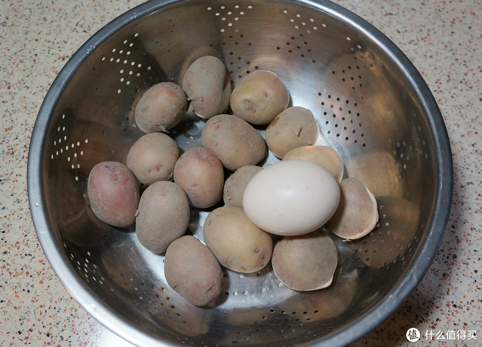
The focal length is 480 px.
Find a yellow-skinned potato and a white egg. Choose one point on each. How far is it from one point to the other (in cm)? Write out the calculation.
Yellow-skinned potato: at (236, 240), depth ≈ 29.3 cm
White egg: at (291, 197), depth ≈ 27.3 cm
Difference in the image plane ≈ 4.1 cm
Depth difference = 29.3 - 27.3 = 2.0 cm
Distance = √(difference in the image plane² + depth difference²) = √(4.1² + 2.0²) = 4.6 cm
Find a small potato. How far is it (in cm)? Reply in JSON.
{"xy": [161, 215], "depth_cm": 29.6}
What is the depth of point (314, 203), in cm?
27.3
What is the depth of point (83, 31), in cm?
39.5
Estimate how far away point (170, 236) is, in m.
0.305
